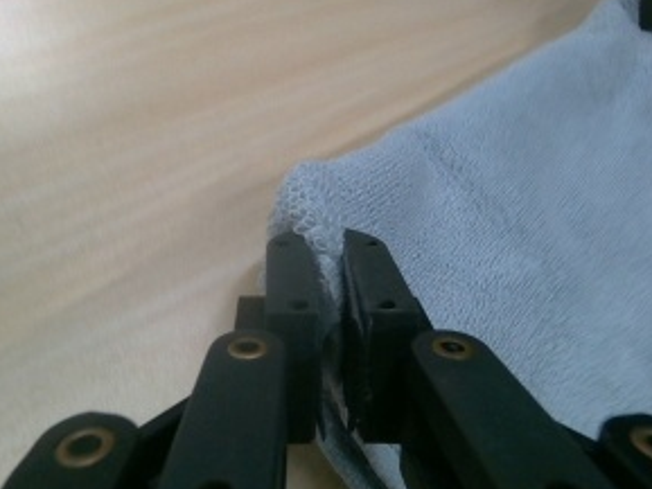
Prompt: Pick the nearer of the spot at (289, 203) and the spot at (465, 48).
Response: spot at (289, 203)

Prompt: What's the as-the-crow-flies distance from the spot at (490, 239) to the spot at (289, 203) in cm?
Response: 9.3

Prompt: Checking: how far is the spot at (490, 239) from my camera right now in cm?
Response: 18.7

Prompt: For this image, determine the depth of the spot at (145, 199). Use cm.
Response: 14.2

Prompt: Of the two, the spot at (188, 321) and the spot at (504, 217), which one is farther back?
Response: spot at (504, 217)

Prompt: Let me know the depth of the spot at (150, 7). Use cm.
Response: 18.3

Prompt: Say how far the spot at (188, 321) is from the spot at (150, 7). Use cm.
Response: 12.9

